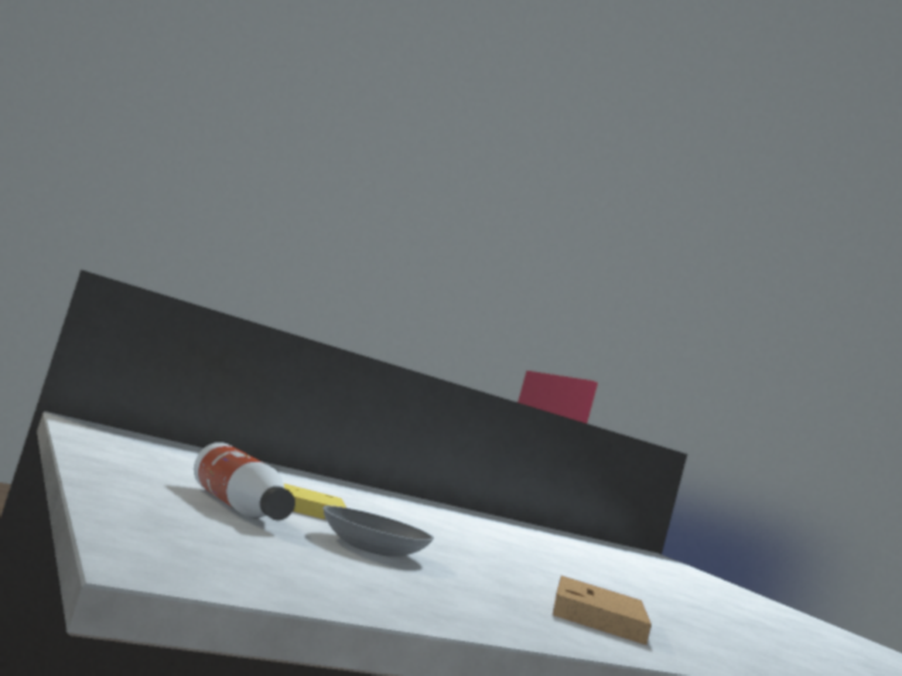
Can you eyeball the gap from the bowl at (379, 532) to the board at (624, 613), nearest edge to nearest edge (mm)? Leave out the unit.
128
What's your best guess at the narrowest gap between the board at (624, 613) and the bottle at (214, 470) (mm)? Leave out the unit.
252
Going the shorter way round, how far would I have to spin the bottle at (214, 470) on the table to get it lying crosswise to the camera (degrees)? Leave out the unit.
54
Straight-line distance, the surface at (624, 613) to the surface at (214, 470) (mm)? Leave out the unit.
419
